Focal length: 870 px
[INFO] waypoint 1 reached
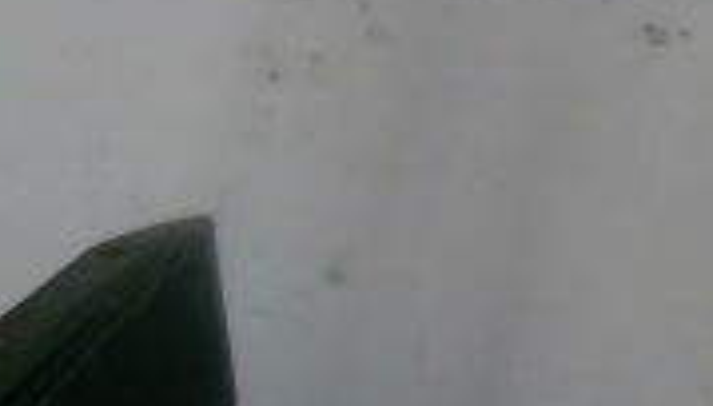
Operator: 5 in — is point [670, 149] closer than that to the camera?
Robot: no
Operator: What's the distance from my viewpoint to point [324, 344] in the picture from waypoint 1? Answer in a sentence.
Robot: It's about 13.1 in away.
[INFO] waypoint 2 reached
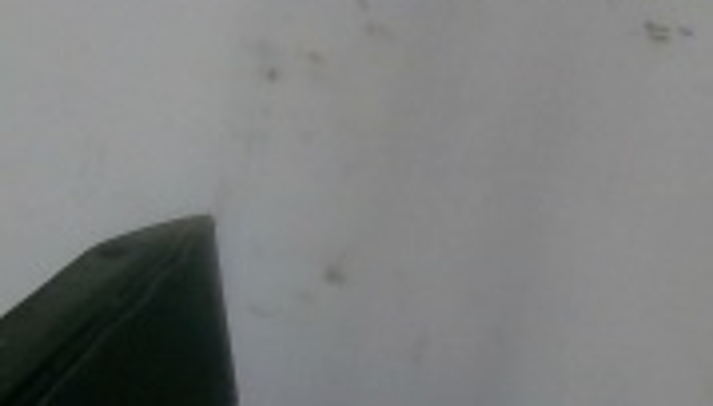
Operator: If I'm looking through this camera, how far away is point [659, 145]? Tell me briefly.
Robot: 11.3 in or so.
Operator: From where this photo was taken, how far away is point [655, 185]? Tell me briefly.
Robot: Estimated at 11.4 in.
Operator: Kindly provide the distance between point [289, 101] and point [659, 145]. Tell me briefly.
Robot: Around 5.3 in.
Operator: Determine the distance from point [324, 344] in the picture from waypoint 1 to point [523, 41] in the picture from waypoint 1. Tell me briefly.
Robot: Around 5.3 in, point to point.
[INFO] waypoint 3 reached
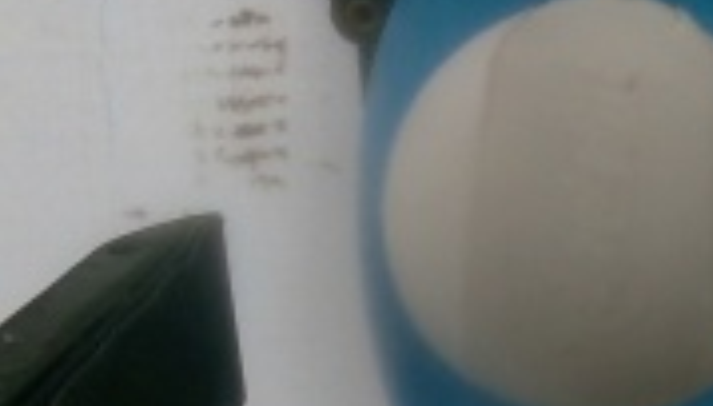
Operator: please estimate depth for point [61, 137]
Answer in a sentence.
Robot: Point [61, 137] sits about 15.5 in away.
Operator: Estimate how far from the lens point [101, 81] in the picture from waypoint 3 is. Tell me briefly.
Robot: Approximately 15.2 in.
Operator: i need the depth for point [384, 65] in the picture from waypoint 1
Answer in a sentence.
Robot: Point [384, 65] in the picture from waypoint 1 sits about 12.4 in away.
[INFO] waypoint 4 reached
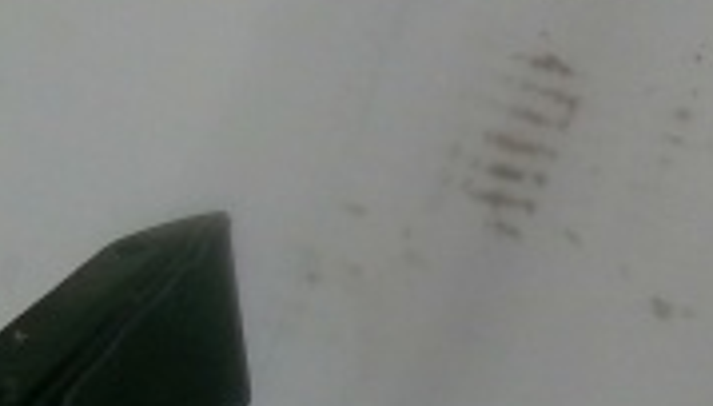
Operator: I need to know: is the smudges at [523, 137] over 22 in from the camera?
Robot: no
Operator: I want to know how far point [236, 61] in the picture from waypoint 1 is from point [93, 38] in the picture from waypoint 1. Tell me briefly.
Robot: Looks like 2.2 in.
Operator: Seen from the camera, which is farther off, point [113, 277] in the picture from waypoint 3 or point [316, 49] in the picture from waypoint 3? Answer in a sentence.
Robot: It would be point [316, 49] in the picture from waypoint 3.
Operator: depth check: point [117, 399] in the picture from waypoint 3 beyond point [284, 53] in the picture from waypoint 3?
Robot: no
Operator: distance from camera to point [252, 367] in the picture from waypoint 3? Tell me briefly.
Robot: Roughly 15.0 in from the viewpoint.
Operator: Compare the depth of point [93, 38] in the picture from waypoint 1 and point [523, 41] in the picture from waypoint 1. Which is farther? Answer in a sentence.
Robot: Point [93, 38] in the picture from waypoint 1 is further.
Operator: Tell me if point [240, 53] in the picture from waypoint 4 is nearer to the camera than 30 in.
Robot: yes
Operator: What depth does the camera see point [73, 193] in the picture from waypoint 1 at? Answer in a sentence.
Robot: It's roughly 14.0 in from the lens.
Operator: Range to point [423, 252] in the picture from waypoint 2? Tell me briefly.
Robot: Approximately 12.4 in.
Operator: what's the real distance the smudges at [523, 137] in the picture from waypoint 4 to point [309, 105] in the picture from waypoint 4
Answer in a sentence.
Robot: It comes to 3.4 in.
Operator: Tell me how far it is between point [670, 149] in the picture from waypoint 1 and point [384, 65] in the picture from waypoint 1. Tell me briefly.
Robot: Looks like 4.2 in.
